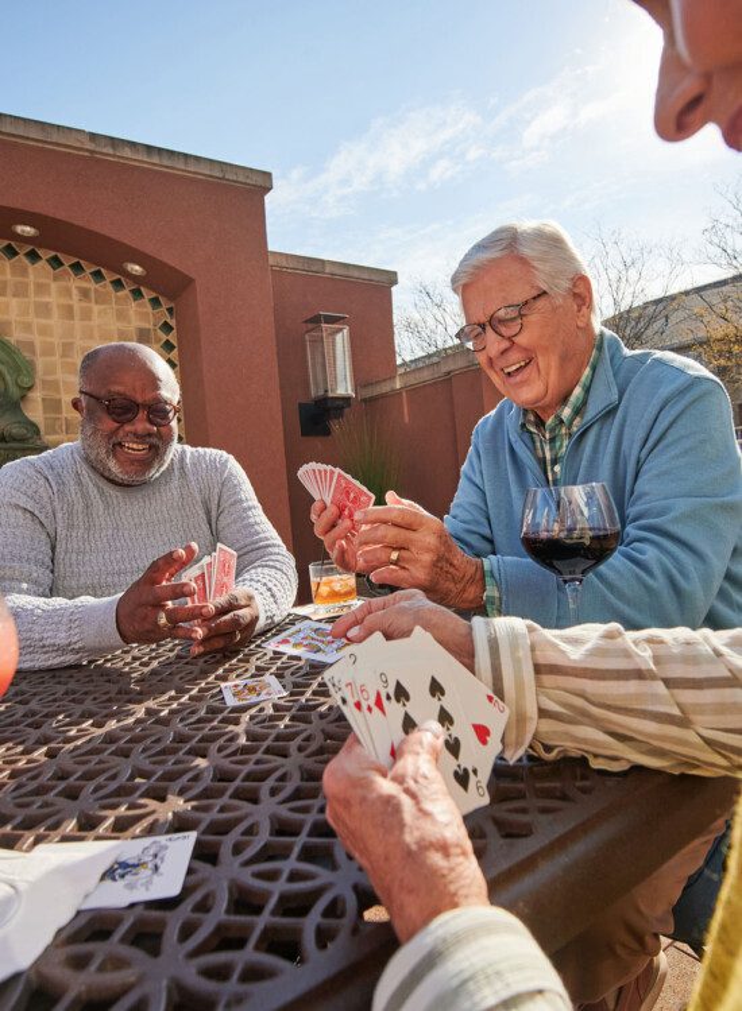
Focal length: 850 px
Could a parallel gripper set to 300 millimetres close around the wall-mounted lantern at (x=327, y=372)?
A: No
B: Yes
B
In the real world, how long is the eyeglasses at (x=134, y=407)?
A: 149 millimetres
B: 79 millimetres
A
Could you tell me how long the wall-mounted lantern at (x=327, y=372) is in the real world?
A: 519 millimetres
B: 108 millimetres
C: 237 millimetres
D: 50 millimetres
A
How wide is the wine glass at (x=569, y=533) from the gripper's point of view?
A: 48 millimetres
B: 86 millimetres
B
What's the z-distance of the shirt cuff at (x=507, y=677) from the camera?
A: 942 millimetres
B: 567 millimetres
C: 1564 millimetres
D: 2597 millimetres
B
